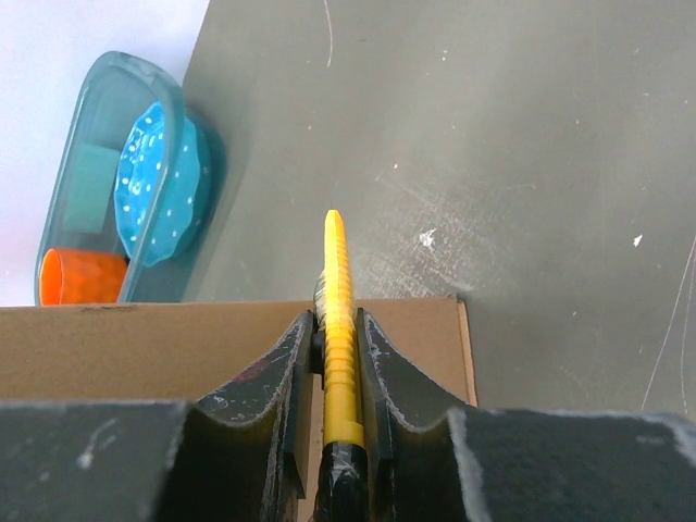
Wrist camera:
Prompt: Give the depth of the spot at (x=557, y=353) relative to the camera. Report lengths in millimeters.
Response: I'd say 254 millimeters.

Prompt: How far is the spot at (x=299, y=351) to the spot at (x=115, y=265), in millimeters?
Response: My estimate is 540 millimeters.

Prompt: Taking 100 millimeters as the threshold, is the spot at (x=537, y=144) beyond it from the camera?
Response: Yes.

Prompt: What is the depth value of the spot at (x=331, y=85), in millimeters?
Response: It's about 377 millimeters away.

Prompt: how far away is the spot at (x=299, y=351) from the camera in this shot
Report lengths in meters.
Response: 0.114 meters from the camera.

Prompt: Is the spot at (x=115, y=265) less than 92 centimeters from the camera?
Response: Yes.

